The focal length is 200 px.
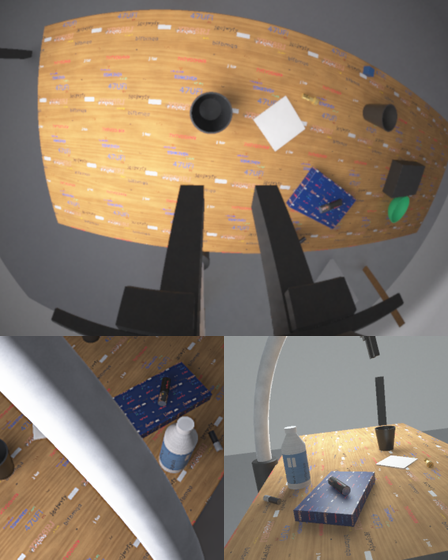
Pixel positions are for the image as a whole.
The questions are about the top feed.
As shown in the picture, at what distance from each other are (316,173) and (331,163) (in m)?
0.068

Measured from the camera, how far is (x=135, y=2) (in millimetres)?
918

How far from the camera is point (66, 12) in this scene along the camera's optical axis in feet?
2.727

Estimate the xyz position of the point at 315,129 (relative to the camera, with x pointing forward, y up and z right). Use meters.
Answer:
(0.437, 0.093, 0.224)

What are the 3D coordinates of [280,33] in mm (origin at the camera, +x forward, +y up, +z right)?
(347, 291, 128)

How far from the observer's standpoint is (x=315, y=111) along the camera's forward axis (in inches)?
16.53

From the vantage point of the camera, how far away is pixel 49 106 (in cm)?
35.0

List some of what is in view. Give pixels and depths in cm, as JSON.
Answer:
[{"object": "block", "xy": [368, 71], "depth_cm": 36.5}, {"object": "battery", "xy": [330, 205], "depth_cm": 47.7}, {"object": "cup", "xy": [211, 112], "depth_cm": 40.1}, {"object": "box", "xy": [318, 196], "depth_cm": 48.2}, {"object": "bolt", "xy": [310, 99], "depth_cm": 39.4}, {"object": "tile", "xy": [280, 123], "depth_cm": 42.1}]

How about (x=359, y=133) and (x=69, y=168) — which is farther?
(x=359, y=133)

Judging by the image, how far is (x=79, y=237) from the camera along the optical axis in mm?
1612

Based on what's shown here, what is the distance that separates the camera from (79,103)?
362mm

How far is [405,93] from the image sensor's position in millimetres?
413

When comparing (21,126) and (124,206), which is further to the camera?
(21,126)

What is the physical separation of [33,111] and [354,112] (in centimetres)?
214.8

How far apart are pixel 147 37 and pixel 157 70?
3.20 inches

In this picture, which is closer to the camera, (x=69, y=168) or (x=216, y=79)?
(x=216, y=79)

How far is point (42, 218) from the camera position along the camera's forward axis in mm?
1498

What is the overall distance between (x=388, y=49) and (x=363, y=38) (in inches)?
14.35
